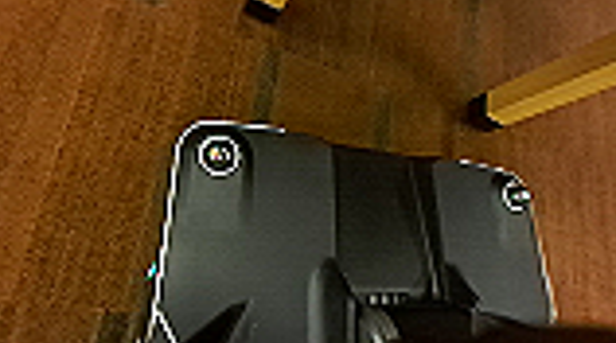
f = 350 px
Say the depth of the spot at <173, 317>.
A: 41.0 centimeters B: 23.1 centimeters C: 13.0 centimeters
A

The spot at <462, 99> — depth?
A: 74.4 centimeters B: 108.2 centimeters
B

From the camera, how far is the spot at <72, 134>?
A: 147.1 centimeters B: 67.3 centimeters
B

